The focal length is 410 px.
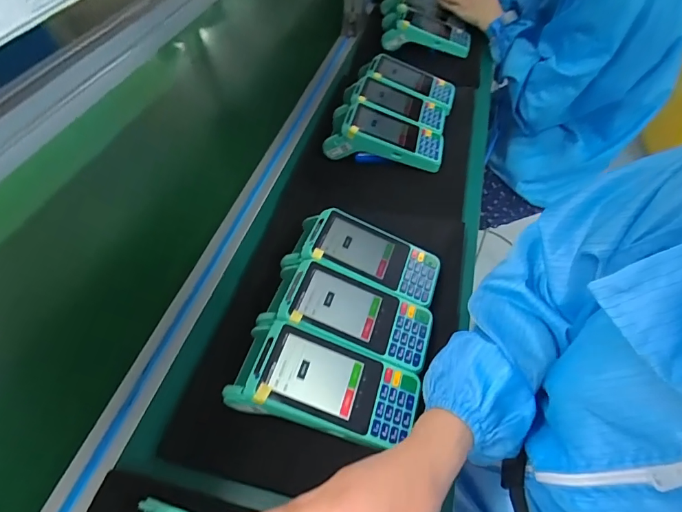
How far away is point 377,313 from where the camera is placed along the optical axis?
412 millimetres

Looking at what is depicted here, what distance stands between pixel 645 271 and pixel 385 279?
261mm

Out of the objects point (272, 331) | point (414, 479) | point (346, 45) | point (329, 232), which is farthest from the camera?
point (346, 45)

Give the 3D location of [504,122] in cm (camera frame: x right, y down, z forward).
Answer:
(32.3, -26.3, 81.4)

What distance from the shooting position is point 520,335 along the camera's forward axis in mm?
370

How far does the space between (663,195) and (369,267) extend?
0.853ft

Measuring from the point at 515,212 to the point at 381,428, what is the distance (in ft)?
2.29

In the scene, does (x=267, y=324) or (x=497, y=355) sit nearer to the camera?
(x=497, y=355)

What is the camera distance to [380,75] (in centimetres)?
64.1

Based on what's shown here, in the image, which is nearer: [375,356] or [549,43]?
[375,356]

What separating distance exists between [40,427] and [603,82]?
1161 mm

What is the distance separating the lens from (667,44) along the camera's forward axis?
0.61m

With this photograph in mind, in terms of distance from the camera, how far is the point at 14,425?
0.74 metres

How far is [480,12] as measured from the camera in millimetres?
703

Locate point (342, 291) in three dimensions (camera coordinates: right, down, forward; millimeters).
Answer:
(2, 36, 418)

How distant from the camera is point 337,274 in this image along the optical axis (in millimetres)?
426

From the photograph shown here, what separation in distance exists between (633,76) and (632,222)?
54.1 centimetres

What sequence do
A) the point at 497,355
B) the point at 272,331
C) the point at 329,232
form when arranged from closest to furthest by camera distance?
1. the point at 497,355
2. the point at 272,331
3. the point at 329,232

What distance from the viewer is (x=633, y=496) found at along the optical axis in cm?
22.3

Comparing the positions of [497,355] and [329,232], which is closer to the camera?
[497,355]

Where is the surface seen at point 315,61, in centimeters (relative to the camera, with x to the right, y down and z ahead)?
(-6.2, -47.0, 99.6)

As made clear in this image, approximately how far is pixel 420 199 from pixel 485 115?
6.64 inches

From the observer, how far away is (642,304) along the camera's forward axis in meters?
0.20
